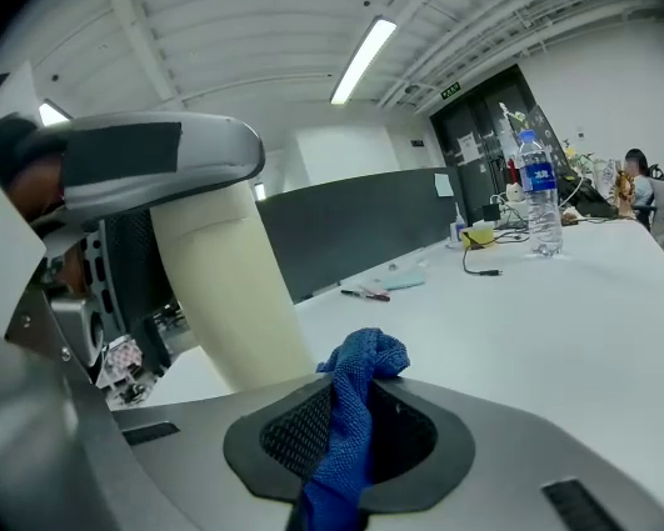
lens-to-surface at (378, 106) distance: 2.35 m
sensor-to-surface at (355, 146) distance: 2.35 m
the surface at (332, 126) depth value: 2.24 m
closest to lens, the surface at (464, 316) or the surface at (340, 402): the surface at (340, 402)
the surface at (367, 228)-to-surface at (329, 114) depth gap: 1.75 m
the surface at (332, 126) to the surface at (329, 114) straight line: 0.20 m
